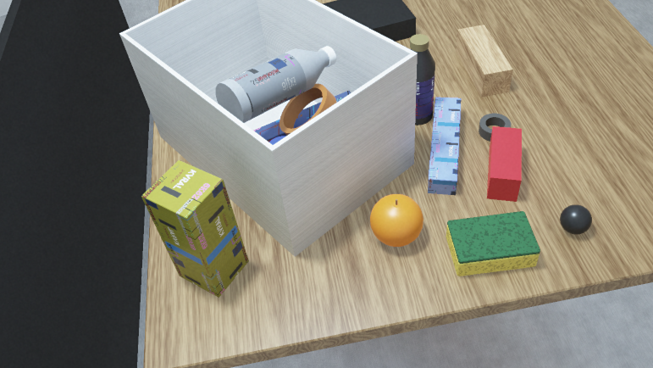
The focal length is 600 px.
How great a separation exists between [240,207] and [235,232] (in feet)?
0.45

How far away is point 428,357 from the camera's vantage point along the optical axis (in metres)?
1.52

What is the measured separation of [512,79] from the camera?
1114 millimetres

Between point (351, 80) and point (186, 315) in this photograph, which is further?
point (351, 80)

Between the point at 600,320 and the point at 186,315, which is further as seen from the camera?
the point at 600,320

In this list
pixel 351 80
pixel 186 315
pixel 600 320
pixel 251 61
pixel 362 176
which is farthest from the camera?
pixel 600 320

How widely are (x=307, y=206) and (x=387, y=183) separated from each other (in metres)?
0.18

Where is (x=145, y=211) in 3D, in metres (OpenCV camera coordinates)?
(-0.585, 0.089, 1.937)

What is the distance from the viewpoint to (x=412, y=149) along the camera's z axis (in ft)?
3.16

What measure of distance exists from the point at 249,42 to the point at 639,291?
1218mm

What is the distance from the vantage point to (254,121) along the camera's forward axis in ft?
3.58

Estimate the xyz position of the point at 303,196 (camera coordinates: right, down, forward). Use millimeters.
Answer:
(-31, 17, 819)

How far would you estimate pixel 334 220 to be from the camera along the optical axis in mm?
910

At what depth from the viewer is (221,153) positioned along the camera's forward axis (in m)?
0.88

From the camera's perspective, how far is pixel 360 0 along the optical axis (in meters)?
1.26

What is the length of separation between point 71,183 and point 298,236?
72.6cm

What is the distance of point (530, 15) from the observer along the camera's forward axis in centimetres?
124.7
